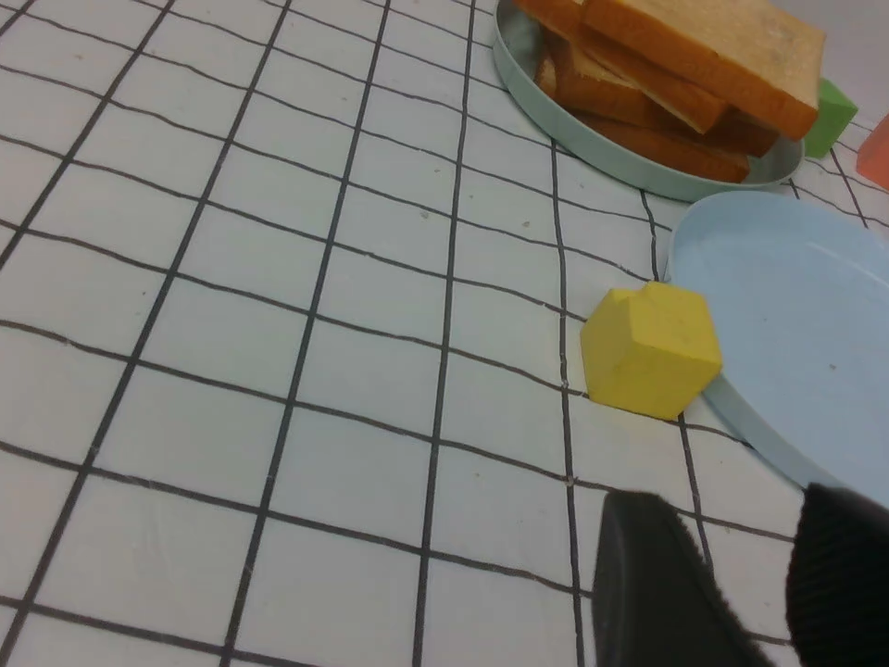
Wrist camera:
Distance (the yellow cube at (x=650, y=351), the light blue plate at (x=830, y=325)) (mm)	151
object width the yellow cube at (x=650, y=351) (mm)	47
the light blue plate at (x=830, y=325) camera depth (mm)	386
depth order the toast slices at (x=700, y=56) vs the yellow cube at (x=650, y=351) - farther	toast slices
